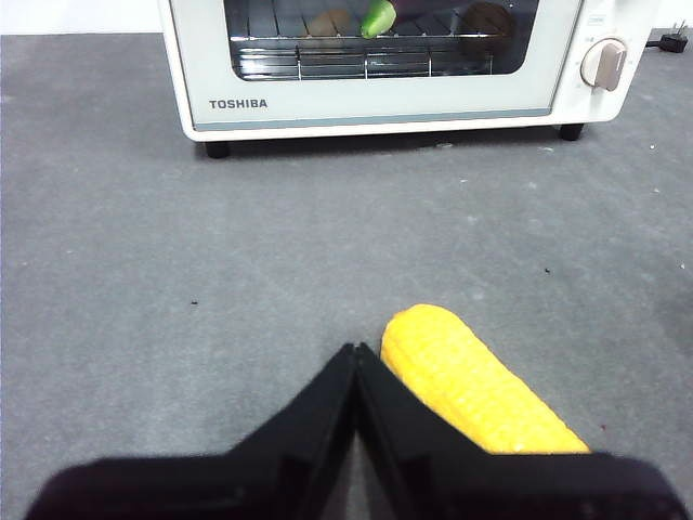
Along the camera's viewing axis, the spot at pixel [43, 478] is 8.1 inches out.
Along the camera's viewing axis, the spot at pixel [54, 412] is 9.0 inches out.
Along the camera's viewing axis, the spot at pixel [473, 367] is 7.8 inches out.
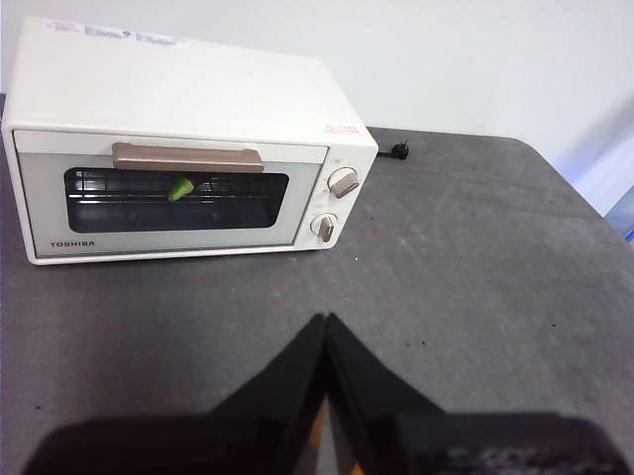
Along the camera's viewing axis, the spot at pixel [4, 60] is 26.4 inches out.
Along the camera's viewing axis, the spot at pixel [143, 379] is 18.0 inches out.
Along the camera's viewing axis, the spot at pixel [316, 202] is 21.6 inches out.
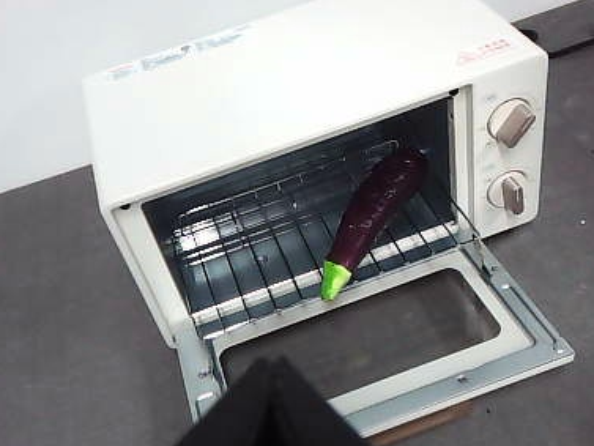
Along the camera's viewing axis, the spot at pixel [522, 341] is 22.1 inches out.
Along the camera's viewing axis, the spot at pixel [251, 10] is 34.5 inches out.
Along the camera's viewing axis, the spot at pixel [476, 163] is 23.9 inches out.
